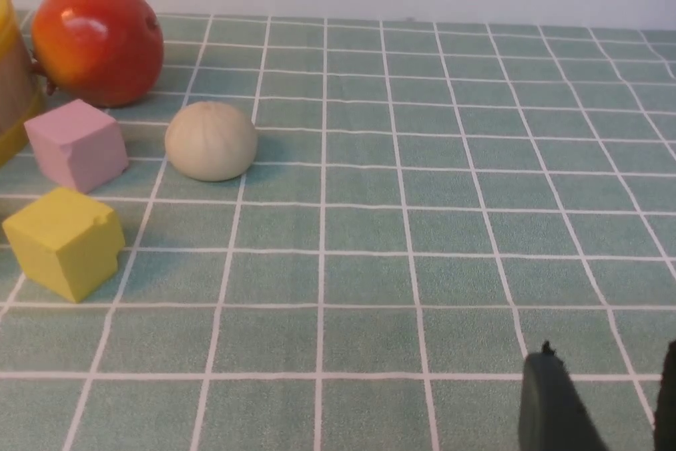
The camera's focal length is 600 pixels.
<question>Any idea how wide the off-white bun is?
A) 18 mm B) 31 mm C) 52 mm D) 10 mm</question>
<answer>C</answer>
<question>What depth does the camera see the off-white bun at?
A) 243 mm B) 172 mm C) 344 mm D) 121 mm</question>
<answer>C</answer>
